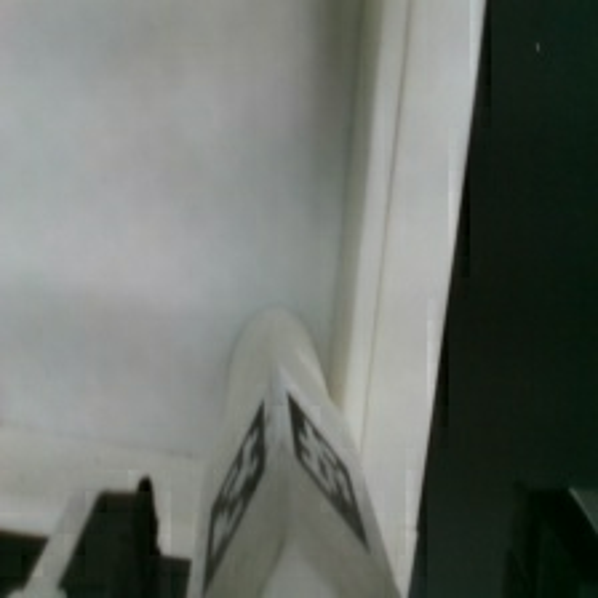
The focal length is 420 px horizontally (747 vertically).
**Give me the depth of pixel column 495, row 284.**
Roughly 6.2 inches.

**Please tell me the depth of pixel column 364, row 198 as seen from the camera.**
Roughly 4.7 inches.

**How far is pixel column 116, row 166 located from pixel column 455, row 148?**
Roughly 4.1 inches.

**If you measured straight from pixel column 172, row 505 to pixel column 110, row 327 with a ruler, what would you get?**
Roughly 1.6 inches.

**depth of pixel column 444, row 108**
Roughly 4.7 inches.

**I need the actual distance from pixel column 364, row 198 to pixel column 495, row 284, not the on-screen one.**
Roughly 2.6 inches.

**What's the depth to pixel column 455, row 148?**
Roughly 4.7 inches.

